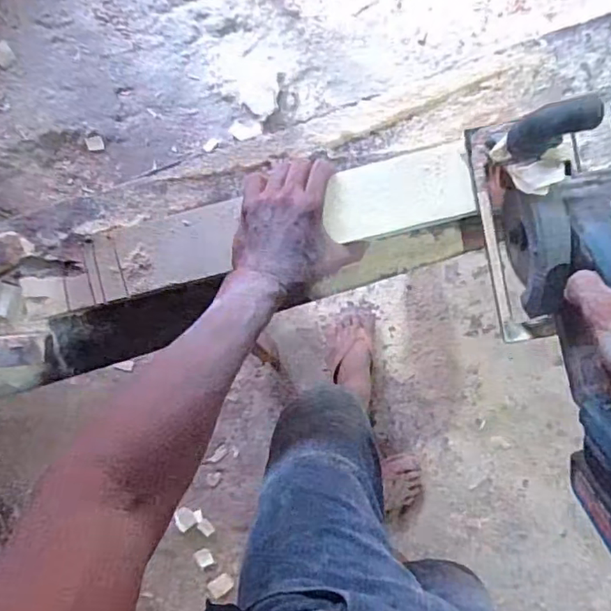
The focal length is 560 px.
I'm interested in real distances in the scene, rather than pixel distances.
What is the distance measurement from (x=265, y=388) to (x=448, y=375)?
17.37 inches

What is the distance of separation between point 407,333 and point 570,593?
27.68 inches

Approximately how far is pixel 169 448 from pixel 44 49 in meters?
1.38

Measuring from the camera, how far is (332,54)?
1.33m

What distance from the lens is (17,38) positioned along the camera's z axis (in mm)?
1398

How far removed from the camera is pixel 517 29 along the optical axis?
132.1cm

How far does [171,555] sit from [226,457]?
27.0 centimetres

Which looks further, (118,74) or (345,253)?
(118,74)

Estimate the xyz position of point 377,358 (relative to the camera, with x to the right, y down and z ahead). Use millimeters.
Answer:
(175, 130, 1354)

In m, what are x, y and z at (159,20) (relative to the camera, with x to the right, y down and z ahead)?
(-0.359, -0.701, 1.372)

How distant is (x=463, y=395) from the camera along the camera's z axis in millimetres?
1326

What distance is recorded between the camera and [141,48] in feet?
4.50

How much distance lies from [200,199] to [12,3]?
1.12m

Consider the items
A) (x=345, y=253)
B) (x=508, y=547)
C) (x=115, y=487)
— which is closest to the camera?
(x=115, y=487)

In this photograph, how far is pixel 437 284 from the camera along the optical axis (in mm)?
1334

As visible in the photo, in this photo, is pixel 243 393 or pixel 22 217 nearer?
pixel 22 217

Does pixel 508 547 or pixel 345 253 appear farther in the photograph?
pixel 508 547

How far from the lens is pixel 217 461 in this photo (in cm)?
136.0

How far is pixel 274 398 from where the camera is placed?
1.36 metres

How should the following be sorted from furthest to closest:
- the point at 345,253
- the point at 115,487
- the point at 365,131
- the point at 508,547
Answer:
the point at 508,547, the point at 365,131, the point at 345,253, the point at 115,487

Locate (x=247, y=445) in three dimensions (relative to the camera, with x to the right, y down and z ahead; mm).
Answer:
(-144, 345, 1375)

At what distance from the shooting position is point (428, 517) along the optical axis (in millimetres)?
1328

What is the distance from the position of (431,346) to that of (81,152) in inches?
39.18
